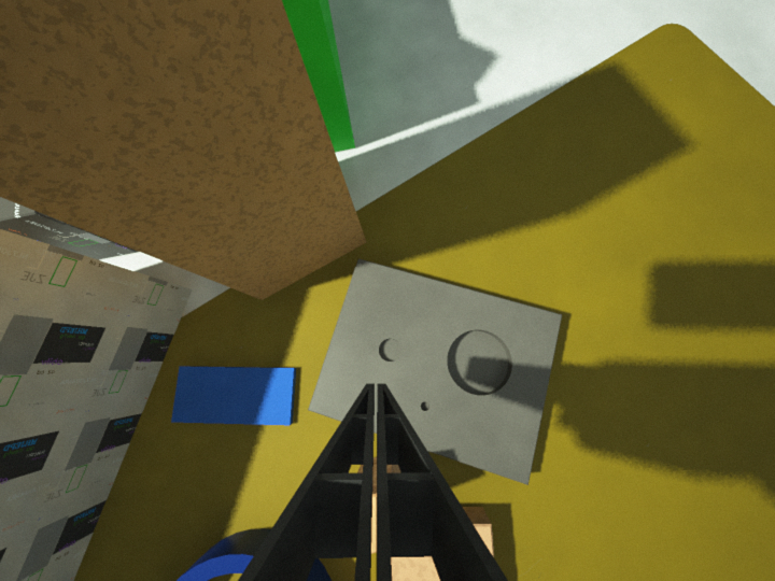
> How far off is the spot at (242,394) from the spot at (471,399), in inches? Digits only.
5.3
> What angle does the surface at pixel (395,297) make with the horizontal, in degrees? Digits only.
0
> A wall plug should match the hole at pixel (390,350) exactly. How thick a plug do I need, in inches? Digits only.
0.5
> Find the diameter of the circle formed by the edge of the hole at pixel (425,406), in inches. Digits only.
0.2
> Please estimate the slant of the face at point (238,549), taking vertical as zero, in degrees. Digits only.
1
